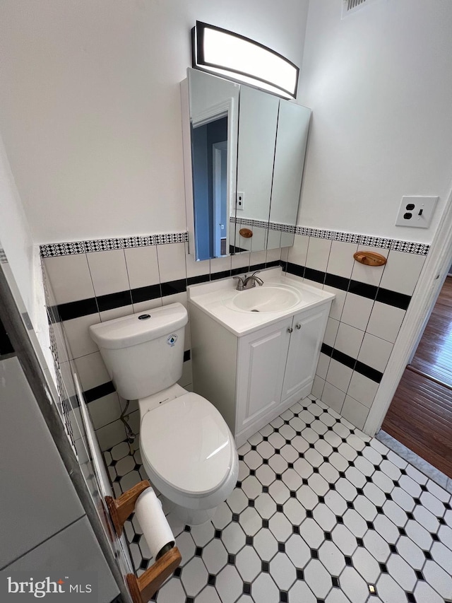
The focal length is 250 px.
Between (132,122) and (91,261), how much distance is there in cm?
60

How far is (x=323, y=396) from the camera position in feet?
5.93

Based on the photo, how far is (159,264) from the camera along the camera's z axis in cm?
128

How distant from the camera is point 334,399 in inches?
68.3

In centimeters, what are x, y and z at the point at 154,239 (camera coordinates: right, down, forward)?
(-35, -30, 123)

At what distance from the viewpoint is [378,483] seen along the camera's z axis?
1.34 m

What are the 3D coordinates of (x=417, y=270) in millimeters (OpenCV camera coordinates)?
(909, -147, 1183)

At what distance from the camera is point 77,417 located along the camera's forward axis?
0.54 m

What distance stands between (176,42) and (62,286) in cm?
111

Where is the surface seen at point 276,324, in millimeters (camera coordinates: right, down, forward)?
(259, 116, 1278)

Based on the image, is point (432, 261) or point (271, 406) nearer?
point (432, 261)

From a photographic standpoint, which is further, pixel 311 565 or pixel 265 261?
pixel 265 261

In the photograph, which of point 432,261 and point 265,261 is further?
point 265,261

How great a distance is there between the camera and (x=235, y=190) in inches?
53.6

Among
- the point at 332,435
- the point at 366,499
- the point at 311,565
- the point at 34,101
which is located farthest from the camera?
the point at 332,435

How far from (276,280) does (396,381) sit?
925 millimetres

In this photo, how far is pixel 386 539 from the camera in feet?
3.68

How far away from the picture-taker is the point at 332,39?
4.13ft

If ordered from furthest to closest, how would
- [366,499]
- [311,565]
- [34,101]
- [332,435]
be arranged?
1. [332,435]
2. [366,499]
3. [311,565]
4. [34,101]

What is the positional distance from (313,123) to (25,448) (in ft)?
5.92

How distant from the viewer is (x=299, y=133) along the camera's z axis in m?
1.43

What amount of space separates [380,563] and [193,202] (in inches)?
70.2

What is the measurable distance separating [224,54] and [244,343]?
130 cm
